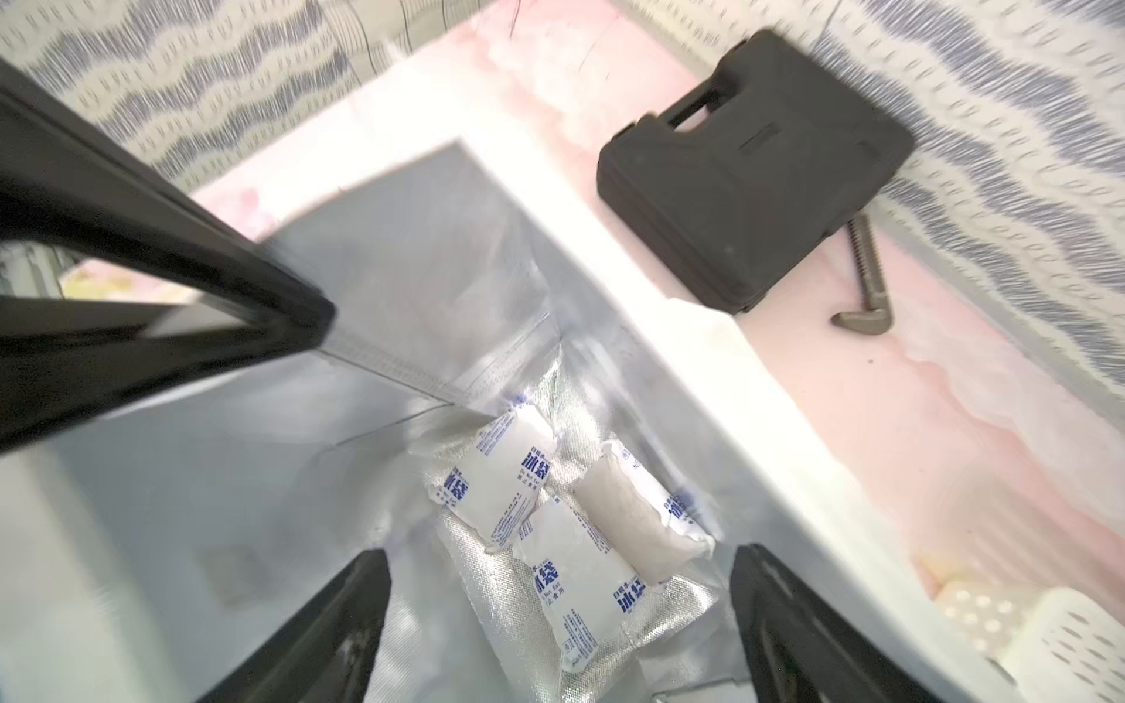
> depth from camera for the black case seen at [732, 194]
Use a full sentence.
The depth of the black case seen at [732, 194] is 0.340 m.
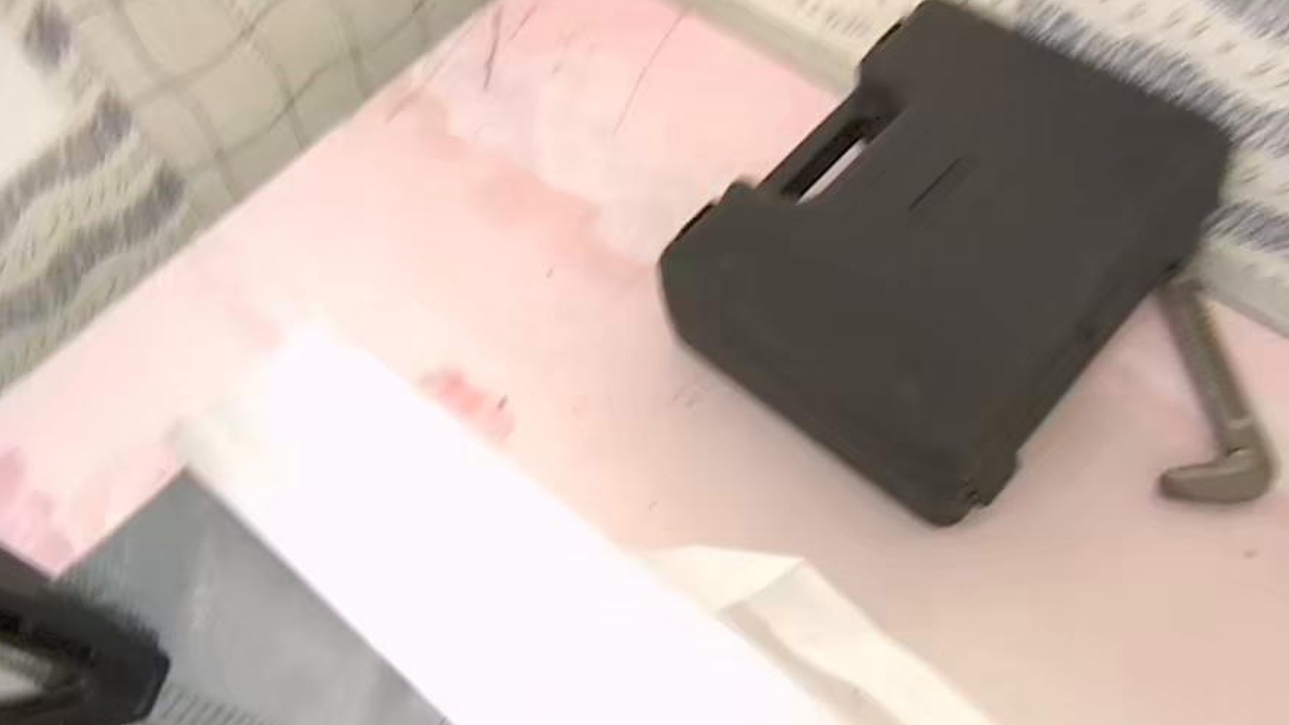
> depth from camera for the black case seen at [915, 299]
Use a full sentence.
The depth of the black case seen at [915, 299] is 0.456 m.
